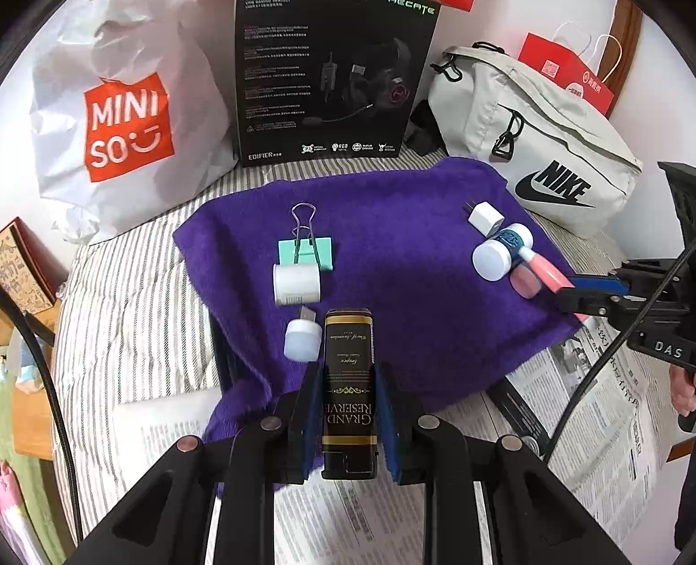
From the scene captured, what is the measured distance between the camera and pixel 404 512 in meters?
0.13

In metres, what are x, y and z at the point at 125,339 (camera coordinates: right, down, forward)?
(-0.182, 0.043, 0.168)

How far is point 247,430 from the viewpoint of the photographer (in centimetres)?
7.0

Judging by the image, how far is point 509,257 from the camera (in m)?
0.21

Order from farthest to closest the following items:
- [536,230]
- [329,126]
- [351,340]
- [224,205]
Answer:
[329,126]
[536,230]
[224,205]
[351,340]

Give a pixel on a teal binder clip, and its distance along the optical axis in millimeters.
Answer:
(306, 251), 210 millimeters

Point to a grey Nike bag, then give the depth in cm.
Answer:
[541, 136], 25.0 cm

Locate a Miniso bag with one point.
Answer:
(118, 127)

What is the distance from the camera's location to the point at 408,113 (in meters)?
0.30

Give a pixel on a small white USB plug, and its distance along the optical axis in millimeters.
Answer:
[301, 337], 164 millimeters

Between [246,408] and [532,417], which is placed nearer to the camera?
[246,408]

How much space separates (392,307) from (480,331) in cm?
7.7

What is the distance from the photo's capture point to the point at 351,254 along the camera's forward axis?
0.23m

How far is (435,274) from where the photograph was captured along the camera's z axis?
0.23 m

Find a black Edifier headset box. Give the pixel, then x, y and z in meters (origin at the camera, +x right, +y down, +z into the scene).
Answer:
(330, 73), at (-0.018, -0.221, 0.230)

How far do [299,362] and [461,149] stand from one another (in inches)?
13.13

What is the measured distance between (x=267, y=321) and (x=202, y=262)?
0.06 metres

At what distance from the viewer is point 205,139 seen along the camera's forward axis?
8.68 inches

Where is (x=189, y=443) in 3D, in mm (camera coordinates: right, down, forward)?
(-47, 46, 61)

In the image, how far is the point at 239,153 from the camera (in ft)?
0.98

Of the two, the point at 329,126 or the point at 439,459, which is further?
the point at 329,126

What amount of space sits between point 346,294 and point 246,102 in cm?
22.6

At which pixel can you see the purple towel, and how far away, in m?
[397,257], 0.238 m
